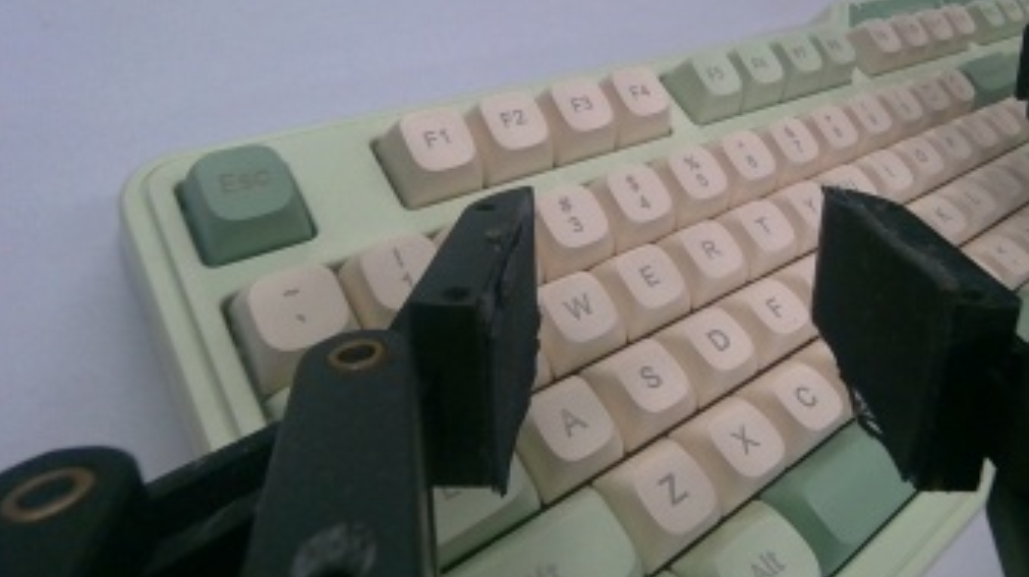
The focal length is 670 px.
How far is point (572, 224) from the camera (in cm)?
14.0
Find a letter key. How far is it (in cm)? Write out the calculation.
Pixel: (673, 279)
Opposite edges: (629, 254), (663, 322)
Size in pixels = √((663 − 629)² + (322 − 254)²) = 76 px
Actual size ≈ 1.6 cm
Depth = focal length × actual size ÷ size in pixels = 670 × 1.6 ÷ 76 = 14.1 cm
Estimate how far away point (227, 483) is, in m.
0.06
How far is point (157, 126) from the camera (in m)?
0.17
